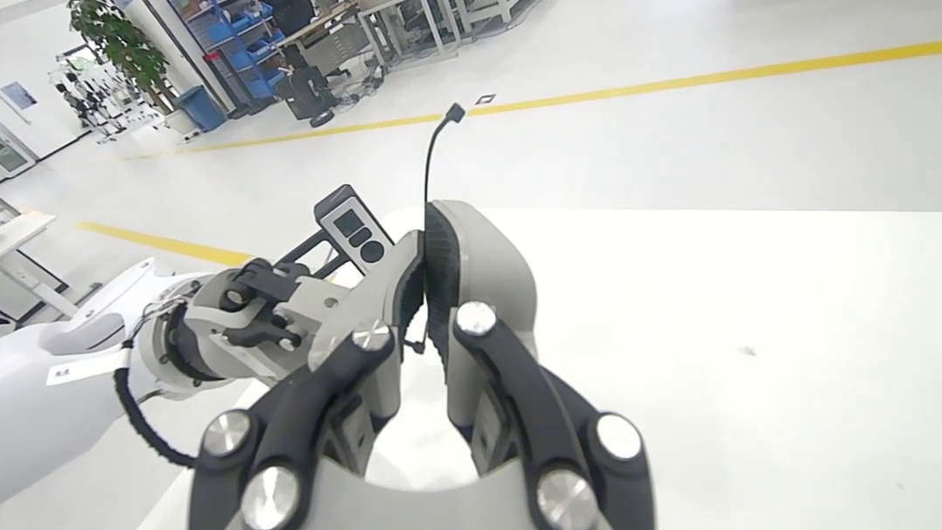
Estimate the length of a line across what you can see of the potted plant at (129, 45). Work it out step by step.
Physical size: about 52.0 cm
Edges: (112, 63), (142, 32)
Size in the image = sqrt((142 - 112)^2 + (63 - 32)^2) = 43 px
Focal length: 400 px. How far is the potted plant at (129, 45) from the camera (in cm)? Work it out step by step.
Distance = focal length * physical size / size in the image = 400 * 52.0 / 43 = 483.7 cm
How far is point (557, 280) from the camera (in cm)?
47.0
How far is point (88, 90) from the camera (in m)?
5.588
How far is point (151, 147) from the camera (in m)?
5.470
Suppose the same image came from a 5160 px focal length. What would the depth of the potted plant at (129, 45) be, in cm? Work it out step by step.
Distance = focal length * physical size / size in the image = 5160 * 52.0 / 43 = 6240.0 cm
